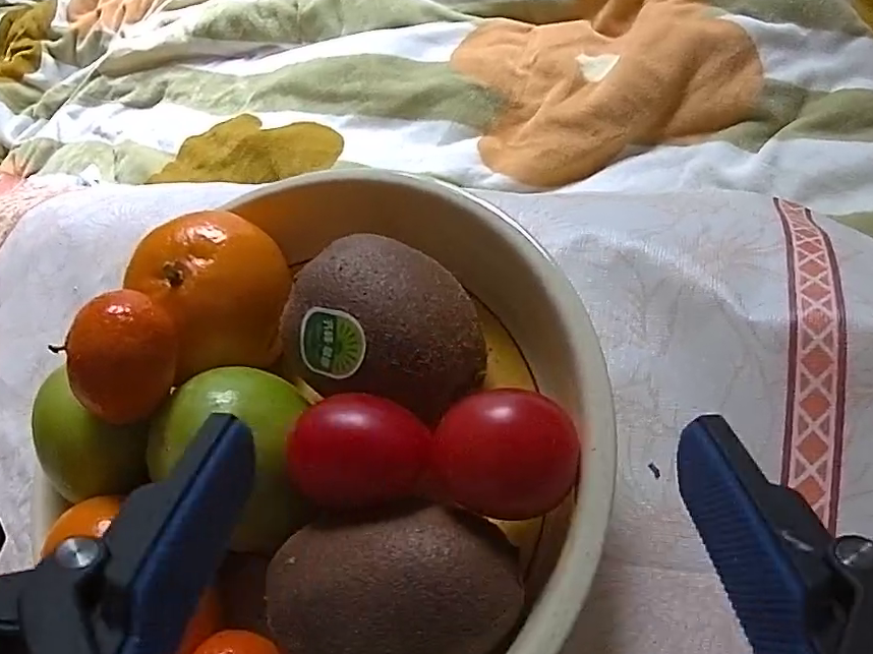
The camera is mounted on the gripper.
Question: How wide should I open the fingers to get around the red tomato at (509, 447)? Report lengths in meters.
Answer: 0.033m

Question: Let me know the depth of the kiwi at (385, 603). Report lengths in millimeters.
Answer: 121mm

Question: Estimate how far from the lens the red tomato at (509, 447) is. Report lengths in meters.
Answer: 0.131m

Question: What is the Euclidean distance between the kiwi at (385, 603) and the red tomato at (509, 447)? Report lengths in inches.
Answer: 1.8in

